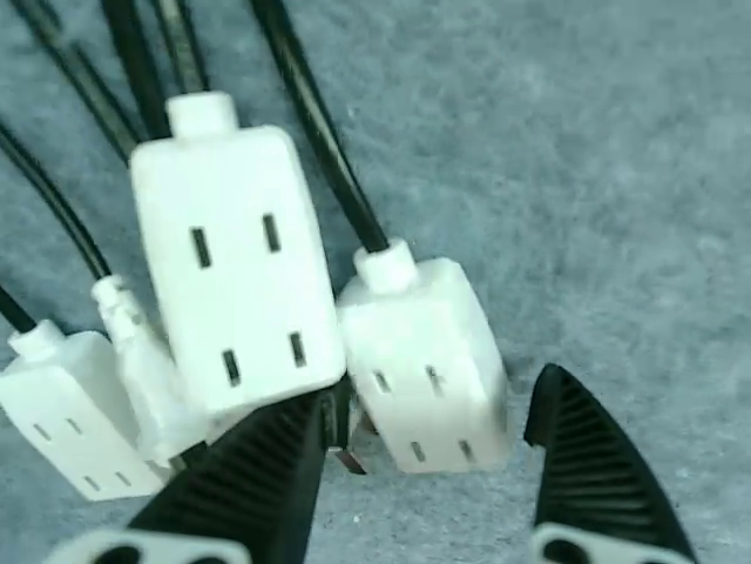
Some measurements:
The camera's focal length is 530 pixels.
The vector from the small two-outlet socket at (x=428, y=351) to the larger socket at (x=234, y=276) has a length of 4.1 cm.
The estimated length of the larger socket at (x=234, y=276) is 5.8 cm.
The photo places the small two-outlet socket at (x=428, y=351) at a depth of 10.8 cm.
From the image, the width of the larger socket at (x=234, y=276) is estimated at 3.1 cm.
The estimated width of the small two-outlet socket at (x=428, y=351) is 3.4 cm.
